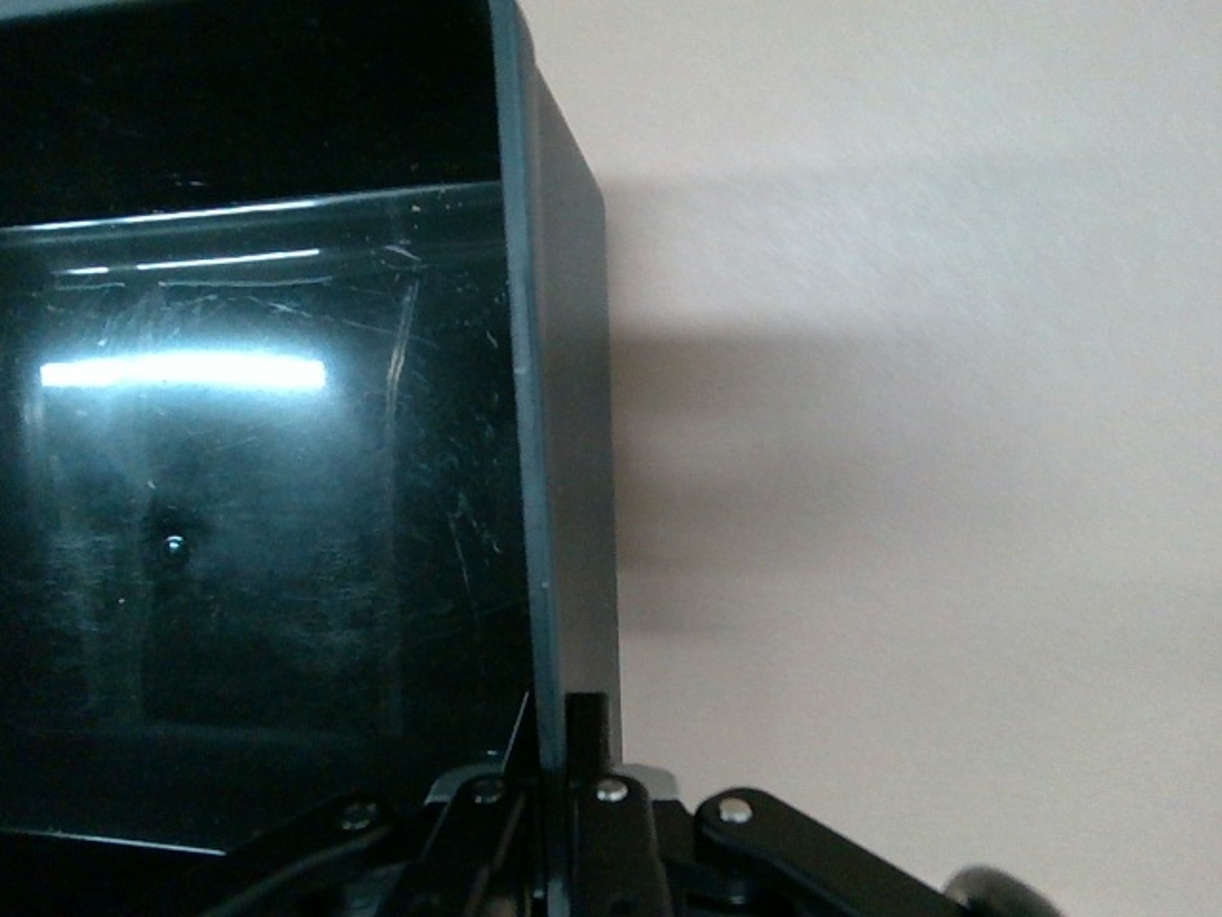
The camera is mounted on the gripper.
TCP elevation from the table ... 119 millimetres
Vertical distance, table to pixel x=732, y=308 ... 0 millimetres
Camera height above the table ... 262 millimetres
